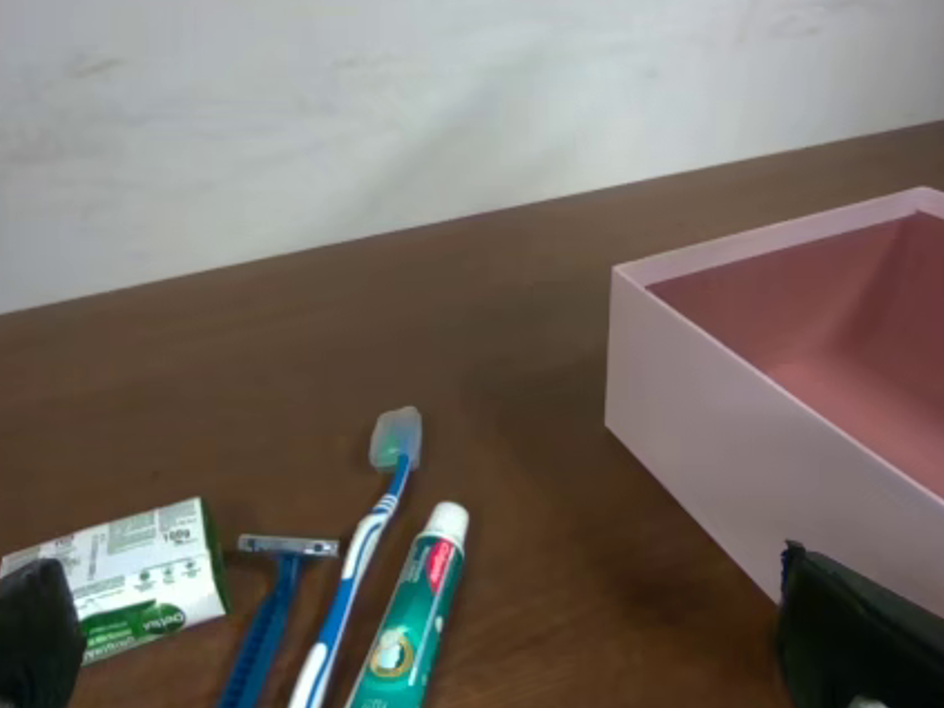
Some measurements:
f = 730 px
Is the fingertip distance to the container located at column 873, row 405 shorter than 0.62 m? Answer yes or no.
yes
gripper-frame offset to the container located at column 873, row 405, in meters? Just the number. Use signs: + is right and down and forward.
(0.23, 0.12, 0.25)
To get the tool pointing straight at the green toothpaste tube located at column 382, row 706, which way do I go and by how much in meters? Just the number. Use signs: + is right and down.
(-0.02, 0.15)
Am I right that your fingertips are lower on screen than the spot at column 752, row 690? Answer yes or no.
no
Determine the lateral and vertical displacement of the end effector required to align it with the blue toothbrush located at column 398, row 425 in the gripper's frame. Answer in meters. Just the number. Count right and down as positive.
(-0.02, 0.14)
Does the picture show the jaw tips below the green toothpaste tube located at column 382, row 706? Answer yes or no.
no
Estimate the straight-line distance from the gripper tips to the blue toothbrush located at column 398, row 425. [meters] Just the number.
0.28
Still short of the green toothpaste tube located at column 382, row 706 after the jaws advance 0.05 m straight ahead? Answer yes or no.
yes
